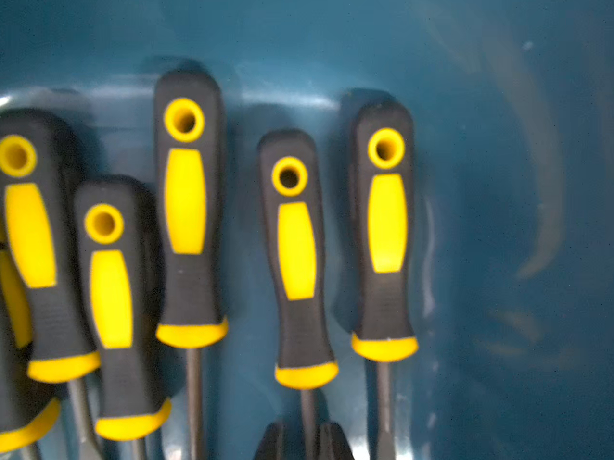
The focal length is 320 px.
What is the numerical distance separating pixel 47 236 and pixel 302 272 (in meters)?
0.06

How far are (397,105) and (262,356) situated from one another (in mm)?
72

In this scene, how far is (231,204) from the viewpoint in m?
0.09

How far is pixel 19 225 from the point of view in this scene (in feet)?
0.23

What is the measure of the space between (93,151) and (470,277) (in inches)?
4.10

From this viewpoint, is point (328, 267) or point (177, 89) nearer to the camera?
point (177, 89)

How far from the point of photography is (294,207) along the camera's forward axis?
0.243ft

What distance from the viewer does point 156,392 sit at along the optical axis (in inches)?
3.09

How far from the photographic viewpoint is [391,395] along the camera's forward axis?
91 mm

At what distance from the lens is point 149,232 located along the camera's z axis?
0.08 meters

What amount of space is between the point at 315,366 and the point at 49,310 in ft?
0.21

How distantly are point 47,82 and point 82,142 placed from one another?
0.01m

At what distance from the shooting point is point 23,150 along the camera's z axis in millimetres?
71

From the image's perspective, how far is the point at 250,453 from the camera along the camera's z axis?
0.09 meters

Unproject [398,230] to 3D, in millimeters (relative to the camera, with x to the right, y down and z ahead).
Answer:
(22, 1, 80)

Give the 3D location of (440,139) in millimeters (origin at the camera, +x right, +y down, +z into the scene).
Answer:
(33, -21, 83)

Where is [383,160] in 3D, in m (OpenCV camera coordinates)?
(0.019, -0.015, 0.080)

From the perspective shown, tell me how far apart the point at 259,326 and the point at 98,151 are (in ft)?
0.20

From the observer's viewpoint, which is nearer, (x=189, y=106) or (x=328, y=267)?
(x=189, y=106)

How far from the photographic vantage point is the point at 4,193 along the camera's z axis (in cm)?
6.9
